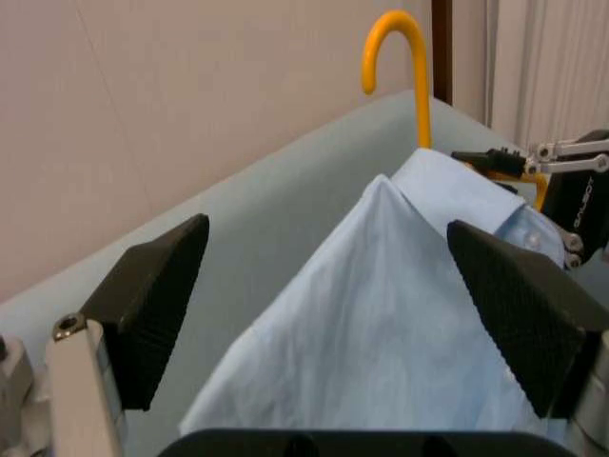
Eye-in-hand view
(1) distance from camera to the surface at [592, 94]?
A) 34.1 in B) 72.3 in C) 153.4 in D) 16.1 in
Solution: A
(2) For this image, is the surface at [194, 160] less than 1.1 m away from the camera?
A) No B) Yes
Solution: B
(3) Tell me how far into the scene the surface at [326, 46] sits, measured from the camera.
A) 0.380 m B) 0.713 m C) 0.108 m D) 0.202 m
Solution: B
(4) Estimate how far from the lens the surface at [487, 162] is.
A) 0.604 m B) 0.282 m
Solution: B
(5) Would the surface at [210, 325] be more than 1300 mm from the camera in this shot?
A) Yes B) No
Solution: B
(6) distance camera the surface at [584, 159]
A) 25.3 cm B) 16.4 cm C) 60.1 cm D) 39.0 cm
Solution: A
